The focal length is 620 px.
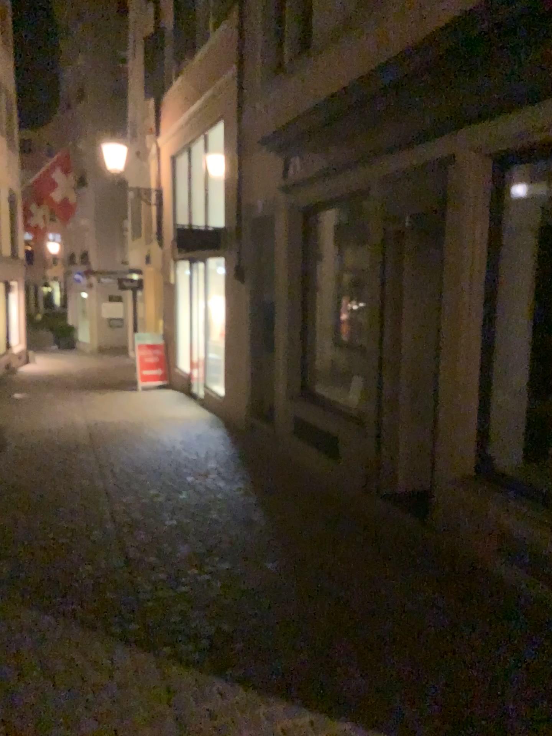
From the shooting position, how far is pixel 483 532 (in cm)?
372

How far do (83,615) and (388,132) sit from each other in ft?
12.2

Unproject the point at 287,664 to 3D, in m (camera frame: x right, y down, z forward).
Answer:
(0.06, 1.35, 2.75)

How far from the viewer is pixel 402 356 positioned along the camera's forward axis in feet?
16.4

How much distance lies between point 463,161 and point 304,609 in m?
2.78

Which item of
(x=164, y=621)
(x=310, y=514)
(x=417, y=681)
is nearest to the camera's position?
(x=417, y=681)

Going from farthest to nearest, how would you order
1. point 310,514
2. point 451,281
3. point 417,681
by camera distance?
point 310,514, point 451,281, point 417,681

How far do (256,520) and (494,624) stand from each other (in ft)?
6.55

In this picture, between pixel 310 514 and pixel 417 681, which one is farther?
pixel 310 514

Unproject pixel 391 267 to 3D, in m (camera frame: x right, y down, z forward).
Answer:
(0.91, -0.73, 4.88)

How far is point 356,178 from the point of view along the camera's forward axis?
16.1 ft

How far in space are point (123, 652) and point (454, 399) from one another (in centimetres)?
243

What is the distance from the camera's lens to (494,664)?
2689mm

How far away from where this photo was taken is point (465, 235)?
3857mm

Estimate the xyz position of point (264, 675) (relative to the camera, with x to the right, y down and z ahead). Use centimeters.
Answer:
(-4, 136, 266)

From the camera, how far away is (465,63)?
367 cm

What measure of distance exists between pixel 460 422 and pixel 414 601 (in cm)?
121

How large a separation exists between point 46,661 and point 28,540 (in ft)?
5.09

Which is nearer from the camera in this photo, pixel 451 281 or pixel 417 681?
pixel 417 681

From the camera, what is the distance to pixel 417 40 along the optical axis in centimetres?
384

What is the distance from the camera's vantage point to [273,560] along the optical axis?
3.87 metres

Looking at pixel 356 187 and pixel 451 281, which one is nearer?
pixel 451 281

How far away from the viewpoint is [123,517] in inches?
186
